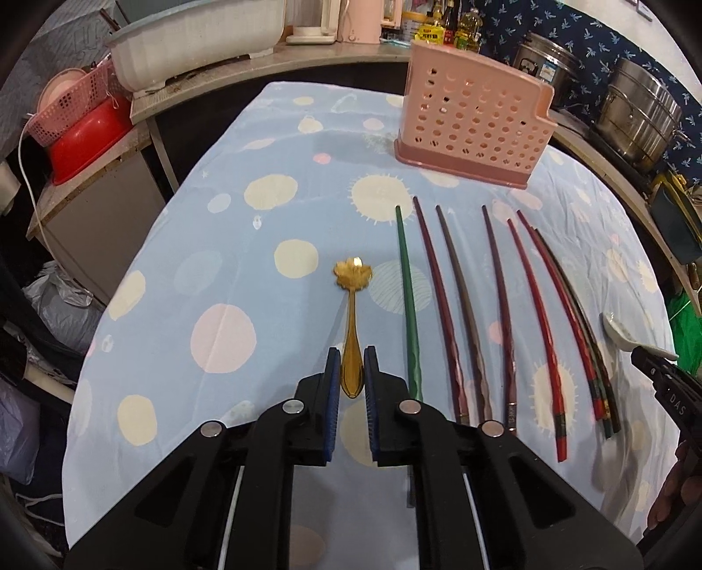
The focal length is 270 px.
- more distant of the gold spoon at <352, 307> / the pink perforated utensil holder at <472, 131>: pink perforated utensil holder
- more distant of the surface at <247, 381> / the surface at <279, 233>: surface at <279, 233>
- more distant of the surface at <450, 246> / the surface at <188, 306>: surface at <450, 246>
- depth to the surface at <566, 330> (m): 0.19
- the surface at <223, 258> depth from viewpoint (m): 0.20
- the surface at <521, 351> camera range (m): 0.18
